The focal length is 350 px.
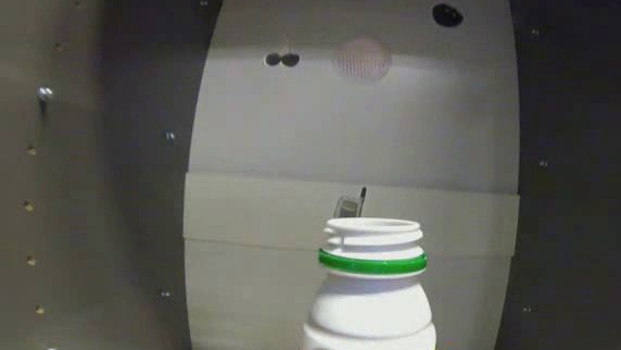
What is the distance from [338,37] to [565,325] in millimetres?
386

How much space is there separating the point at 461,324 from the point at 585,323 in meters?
0.16

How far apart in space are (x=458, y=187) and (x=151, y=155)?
29.5 centimetres

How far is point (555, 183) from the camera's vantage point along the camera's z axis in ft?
0.83

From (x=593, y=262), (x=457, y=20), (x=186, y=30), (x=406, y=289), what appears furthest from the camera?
(x=457, y=20)

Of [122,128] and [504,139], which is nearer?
[122,128]

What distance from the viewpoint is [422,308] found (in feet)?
0.34

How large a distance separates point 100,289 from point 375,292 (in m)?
0.21

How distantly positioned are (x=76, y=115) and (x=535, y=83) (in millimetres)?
398

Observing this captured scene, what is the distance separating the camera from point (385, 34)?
13.79 inches

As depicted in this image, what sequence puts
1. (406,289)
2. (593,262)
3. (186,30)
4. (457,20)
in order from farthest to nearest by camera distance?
1. (457,20)
2. (186,30)
3. (593,262)
4. (406,289)

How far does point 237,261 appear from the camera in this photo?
0.34 meters

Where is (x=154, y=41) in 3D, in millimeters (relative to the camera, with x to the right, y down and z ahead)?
(-135, -127, 253)

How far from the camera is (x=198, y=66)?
1.135ft

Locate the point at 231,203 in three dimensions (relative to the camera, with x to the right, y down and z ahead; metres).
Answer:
(-0.079, 0.032, 0.340)

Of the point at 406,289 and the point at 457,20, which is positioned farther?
the point at 457,20

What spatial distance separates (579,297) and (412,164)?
211mm

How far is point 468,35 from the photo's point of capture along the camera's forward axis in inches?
13.56

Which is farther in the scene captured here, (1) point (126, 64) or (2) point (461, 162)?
(2) point (461, 162)

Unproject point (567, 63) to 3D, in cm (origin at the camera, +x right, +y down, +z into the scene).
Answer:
(22.4, -12.0, 23.4)

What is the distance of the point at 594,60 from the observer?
0.635ft

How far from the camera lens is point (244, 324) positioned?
13.09 inches

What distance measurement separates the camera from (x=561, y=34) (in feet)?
0.78
